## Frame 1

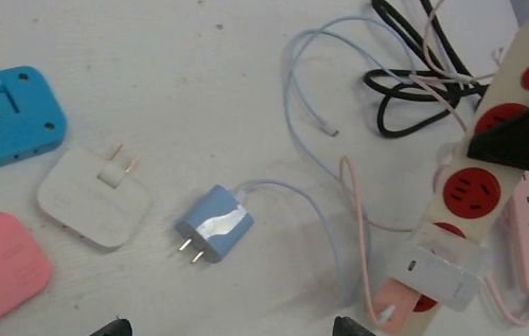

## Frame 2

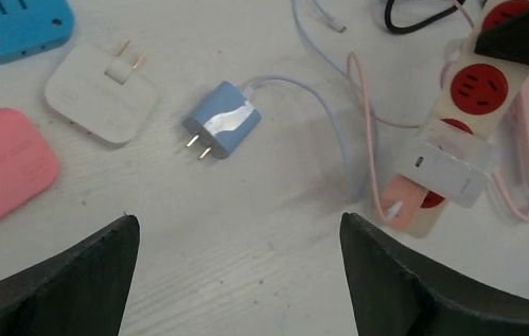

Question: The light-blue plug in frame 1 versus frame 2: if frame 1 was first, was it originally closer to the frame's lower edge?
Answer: yes

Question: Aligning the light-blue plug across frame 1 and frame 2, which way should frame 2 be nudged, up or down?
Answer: down

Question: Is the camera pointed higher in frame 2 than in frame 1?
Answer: no

